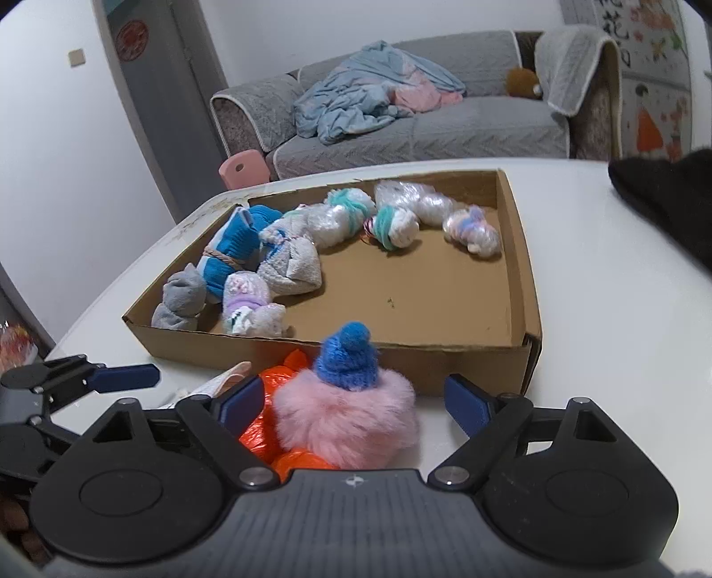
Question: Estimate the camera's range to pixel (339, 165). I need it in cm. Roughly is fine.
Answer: 120 cm

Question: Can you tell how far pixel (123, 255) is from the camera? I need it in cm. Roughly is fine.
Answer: 118 cm

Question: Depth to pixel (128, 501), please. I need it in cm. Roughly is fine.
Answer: 4 cm

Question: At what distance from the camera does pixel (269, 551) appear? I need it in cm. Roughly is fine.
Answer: 4 cm

